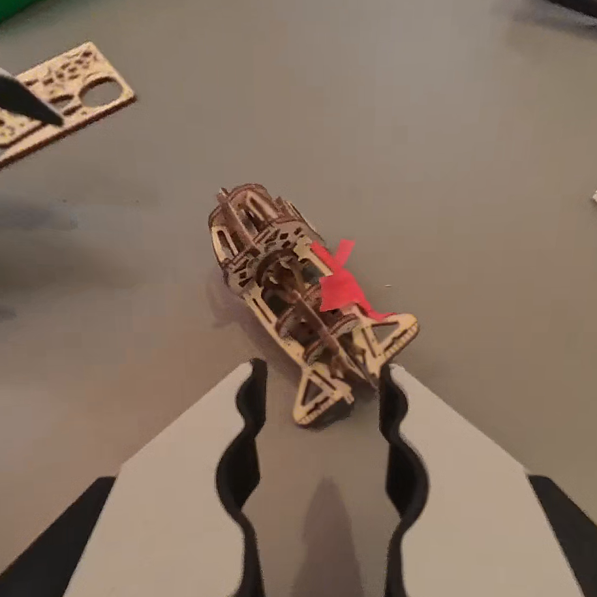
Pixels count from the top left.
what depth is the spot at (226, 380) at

The spot at (226, 380) sits about 123 millimeters away.

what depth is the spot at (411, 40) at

The spot at (411, 40) sits about 394 millimeters away.

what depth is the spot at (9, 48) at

The spot at (9, 48) sits about 484 millimeters away.

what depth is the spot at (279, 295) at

The spot at (279, 295) sits about 240 millimeters away.

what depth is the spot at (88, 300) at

The spot at (88, 300) sits about 291 millimeters away.

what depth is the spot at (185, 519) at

The spot at (185, 519) sits about 80 millimeters away.

